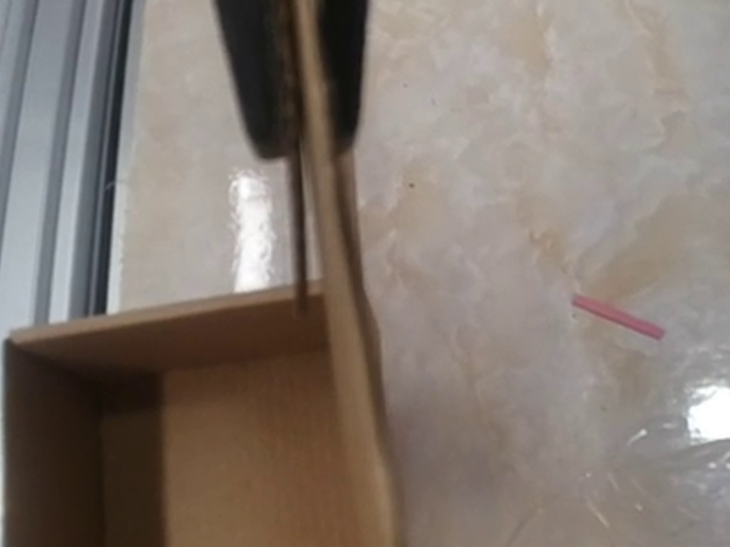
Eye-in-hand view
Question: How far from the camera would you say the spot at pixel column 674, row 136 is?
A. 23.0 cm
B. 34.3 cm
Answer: B

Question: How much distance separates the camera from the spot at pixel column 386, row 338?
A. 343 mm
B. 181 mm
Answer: A

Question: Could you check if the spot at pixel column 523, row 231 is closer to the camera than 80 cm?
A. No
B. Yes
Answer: B

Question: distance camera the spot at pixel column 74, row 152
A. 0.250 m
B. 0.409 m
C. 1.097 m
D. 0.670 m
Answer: B

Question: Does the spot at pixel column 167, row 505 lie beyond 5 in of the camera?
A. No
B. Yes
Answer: B

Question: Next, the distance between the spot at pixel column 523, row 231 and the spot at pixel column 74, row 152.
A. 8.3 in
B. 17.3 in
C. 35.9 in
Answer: A

